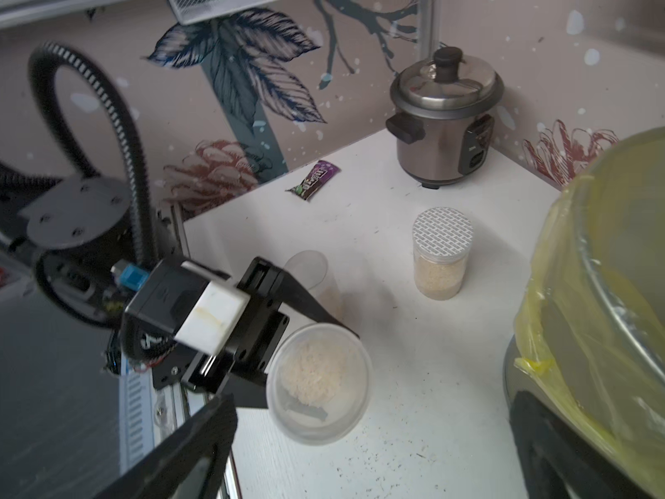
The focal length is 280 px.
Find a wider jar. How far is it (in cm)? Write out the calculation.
Location: (443, 227)
Edges: (442, 207), (442, 300)
Span in the image = 300 − 207 = 93 px
True span ≈ 14.1 cm
Depth = focal length × true span / span in the image = 280 × 14.1 / 93 = 42.5 cm
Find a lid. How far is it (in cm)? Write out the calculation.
Location: (449, 87)
Edges: (408, 112), (489, 64)
Span in the image = √((489 − 408)² + (112 − 64)²) = 94 px
True span ≈ 17.3 cm
Depth = focal length × true span / span in the image = 280 × 17.3 / 94 = 51.5 cm
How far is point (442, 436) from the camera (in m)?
0.356
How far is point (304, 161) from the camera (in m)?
0.788
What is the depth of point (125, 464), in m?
0.370
